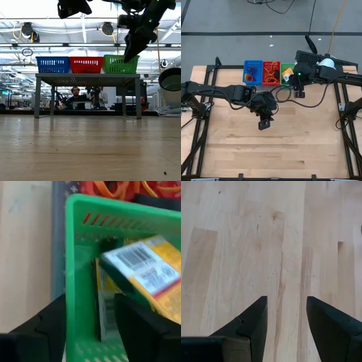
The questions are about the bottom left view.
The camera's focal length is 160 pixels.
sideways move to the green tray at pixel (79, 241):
0.6 centimetres to the left
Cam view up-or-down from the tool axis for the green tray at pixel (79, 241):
up
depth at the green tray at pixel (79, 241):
17.1 centimetres
